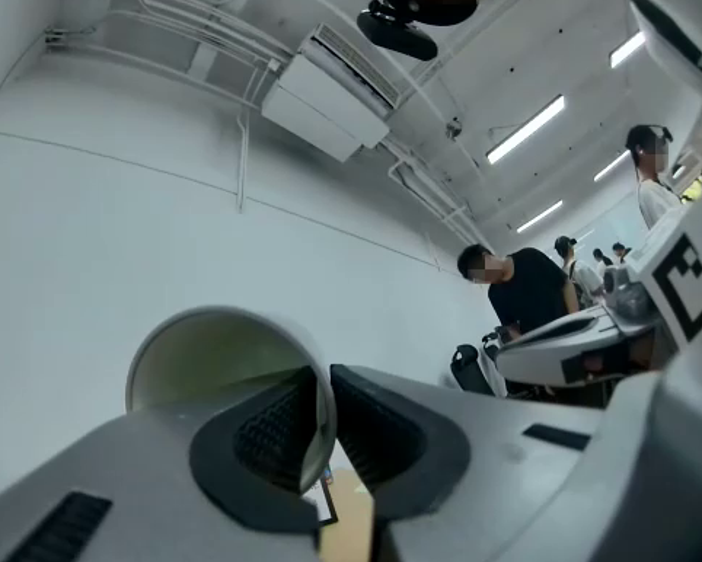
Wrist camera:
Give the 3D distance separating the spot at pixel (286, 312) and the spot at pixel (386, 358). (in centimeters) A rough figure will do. Roughly 75 cm in a straight line.
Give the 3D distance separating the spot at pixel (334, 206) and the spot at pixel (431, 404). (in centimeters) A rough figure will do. Roughly 180 cm in a straight line.
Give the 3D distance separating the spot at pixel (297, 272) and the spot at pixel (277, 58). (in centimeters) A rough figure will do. Roughly 157 cm in a straight line.
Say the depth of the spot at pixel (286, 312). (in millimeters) I'd estimate 1006 mm.
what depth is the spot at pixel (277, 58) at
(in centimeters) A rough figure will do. The depth is 107 cm.
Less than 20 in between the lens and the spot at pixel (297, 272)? nope
